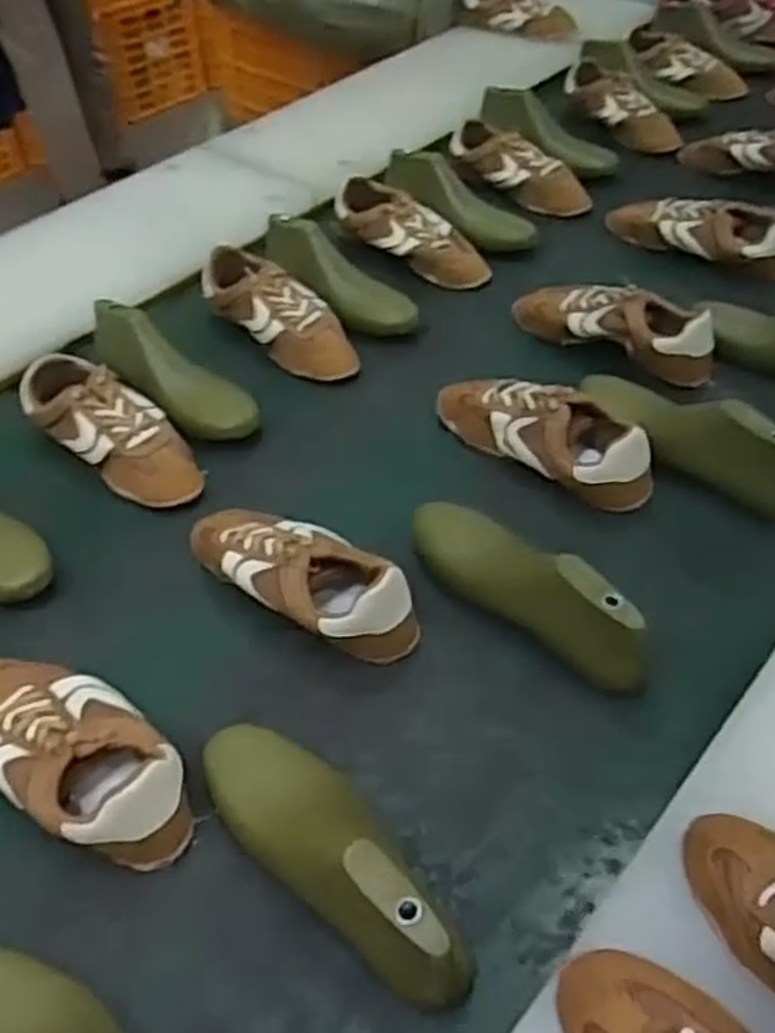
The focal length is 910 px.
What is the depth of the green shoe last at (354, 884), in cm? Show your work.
Opposite edges: (213, 735), (470, 992)
Actual span parallel to the image plane ≈ 24.9 cm
Apparent span = √((470 - 213)² + (992 - 735)²) = 363 px
Distance from the camera = focal length · actual span / apparent span = 910 · 24.9 / 363 = 62.4 cm
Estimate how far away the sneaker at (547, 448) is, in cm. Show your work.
Opposite edges: (441, 390), (651, 492)
Actual span parallel to the image plane ≈ 24.0 cm
Apparent span = √((651 - 441)² + (492 - 390)²) = 233 px
Distance from the camera = focal length · actual span / apparent span = 910 · 24.0 / 233 = 93.7 cm
